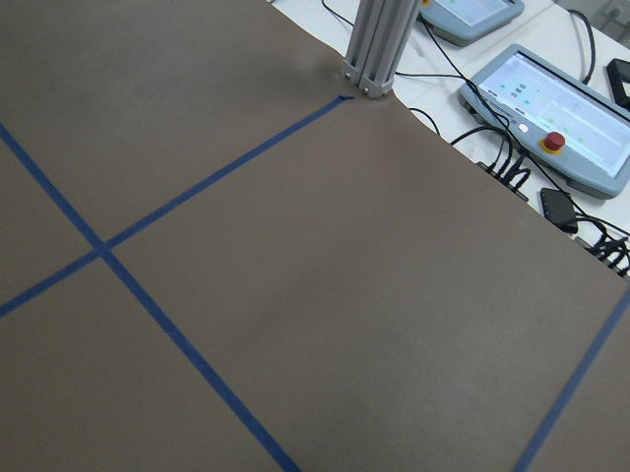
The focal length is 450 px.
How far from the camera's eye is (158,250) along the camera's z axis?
435 mm

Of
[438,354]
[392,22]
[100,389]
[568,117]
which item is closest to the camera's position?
[100,389]

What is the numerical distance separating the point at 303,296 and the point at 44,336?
0.223 meters

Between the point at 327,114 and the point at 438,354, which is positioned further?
the point at 327,114

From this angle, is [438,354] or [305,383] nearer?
[305,383]

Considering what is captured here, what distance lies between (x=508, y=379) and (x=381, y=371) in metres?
0.123

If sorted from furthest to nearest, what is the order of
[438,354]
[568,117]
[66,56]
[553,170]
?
[568,117], [553,170], [66,56], [438,354]

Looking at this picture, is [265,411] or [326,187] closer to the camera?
[265,411]

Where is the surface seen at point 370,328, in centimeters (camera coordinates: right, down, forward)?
(5.1, 9.0, 43.0)

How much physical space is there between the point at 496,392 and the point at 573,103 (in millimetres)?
598

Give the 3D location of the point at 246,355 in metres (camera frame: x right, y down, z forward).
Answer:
(-0.061, 0.106, 0.397)

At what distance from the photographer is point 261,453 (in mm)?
359

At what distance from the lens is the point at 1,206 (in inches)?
16.98

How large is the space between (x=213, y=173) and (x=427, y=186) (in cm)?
24.6

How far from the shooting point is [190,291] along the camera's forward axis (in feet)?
1.375

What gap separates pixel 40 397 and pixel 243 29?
0.506 meters

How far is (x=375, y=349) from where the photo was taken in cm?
42.0

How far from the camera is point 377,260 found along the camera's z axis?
0.471 metres

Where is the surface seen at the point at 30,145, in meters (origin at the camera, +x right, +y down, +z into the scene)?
(-0.298, -0.093, 0.473)

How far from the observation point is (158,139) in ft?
1.658

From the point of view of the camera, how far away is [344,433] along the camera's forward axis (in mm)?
377

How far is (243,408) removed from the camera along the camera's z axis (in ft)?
1.228

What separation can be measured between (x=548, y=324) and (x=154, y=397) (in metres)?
0.384
